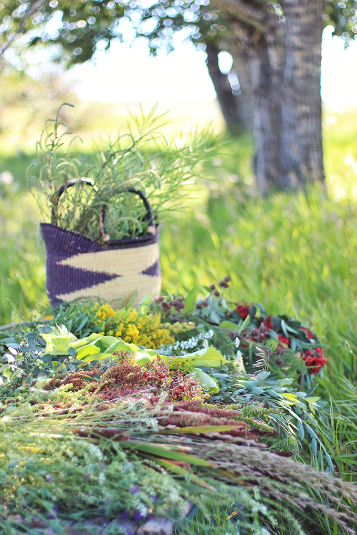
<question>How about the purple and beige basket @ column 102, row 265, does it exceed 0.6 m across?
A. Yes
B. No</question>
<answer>B</answer>
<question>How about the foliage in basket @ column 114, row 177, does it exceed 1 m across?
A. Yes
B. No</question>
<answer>B</answer>
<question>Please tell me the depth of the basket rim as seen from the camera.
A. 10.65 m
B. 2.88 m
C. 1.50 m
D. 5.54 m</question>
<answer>C</answer>
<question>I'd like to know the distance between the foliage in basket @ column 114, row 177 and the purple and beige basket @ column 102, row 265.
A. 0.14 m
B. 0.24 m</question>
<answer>B</answer>
